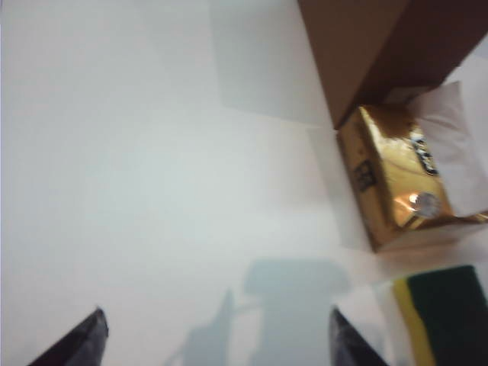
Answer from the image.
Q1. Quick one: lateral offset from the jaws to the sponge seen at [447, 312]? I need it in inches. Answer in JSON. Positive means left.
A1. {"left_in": -6.8}

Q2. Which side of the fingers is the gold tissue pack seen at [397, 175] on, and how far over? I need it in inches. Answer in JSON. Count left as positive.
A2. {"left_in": -5.4}

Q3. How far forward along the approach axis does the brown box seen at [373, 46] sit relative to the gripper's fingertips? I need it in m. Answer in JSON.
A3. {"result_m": 0.253}

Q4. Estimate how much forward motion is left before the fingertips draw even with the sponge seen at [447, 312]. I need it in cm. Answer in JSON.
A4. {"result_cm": 13.8}

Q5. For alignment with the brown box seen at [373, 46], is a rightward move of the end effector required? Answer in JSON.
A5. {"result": true}

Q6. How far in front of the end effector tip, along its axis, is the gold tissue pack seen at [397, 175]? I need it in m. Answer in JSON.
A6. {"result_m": 0.207}

